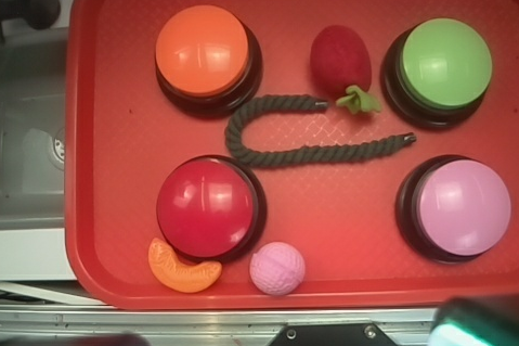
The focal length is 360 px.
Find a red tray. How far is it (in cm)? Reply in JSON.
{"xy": [128, 136], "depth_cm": 29.1}
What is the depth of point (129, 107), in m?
0.292
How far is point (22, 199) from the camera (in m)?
0.290
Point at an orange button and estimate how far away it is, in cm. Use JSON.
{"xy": [203, 42], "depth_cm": 25.8}
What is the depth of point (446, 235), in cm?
26.0
